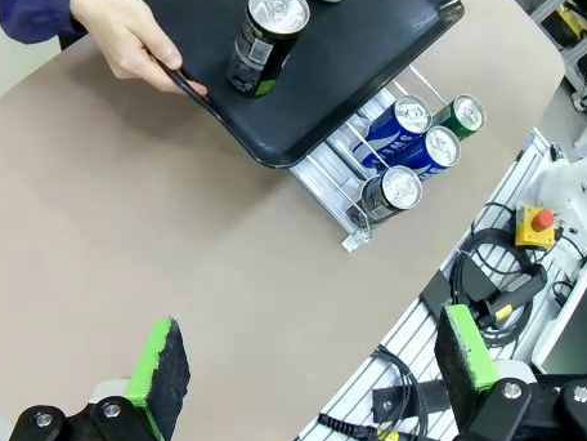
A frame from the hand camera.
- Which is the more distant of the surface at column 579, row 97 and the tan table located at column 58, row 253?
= surface at column 579, row 97
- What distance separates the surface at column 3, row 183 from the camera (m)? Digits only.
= 0.514
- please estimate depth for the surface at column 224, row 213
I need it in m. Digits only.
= 0.592
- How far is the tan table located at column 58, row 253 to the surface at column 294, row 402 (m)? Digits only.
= 0.348
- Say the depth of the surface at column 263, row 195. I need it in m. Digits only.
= 0.612
